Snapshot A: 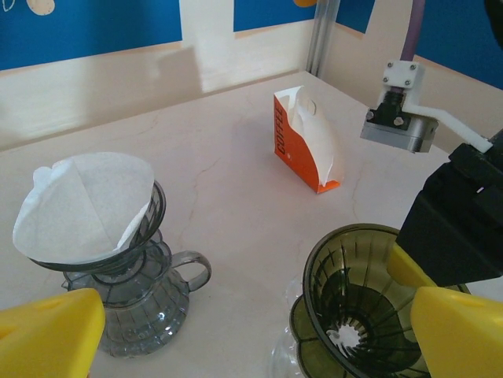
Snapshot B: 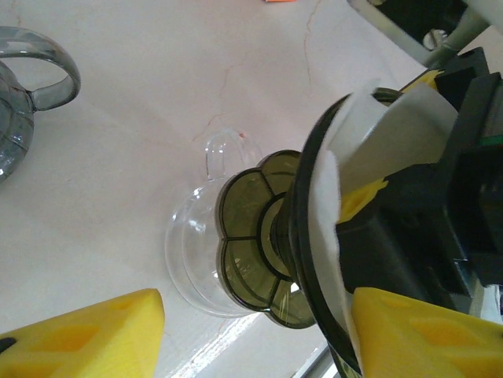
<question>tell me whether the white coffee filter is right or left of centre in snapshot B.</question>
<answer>right</answer>
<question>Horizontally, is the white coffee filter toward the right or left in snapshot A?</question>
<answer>left</answer>
